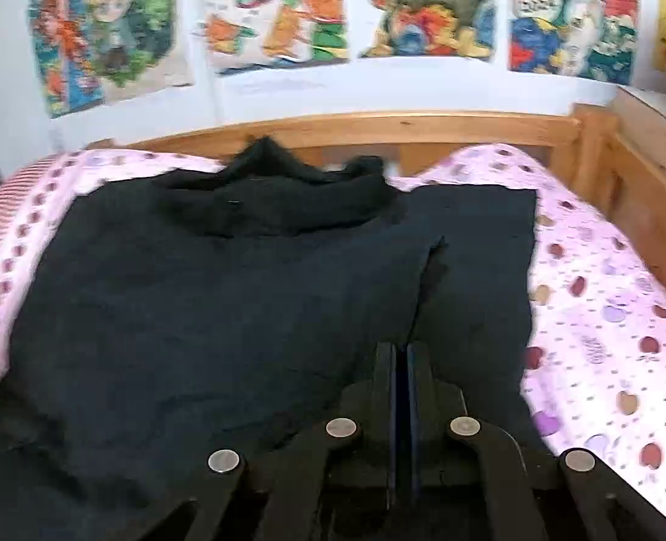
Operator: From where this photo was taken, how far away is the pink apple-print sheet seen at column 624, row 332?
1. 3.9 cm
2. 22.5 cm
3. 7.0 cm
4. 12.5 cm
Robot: 2. 22.5 cm
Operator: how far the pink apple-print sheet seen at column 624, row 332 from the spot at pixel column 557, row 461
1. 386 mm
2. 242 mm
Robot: 2. 242 mm
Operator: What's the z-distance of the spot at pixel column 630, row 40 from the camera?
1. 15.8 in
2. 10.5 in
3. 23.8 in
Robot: 1. 15.8 in
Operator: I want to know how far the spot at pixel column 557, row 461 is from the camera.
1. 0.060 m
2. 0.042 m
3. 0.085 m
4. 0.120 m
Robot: 1. 0.060 m
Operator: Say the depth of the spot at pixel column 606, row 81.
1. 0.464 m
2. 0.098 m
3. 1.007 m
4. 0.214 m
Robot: 1. 0.464 m
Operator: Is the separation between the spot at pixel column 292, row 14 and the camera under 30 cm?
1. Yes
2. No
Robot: 2. No
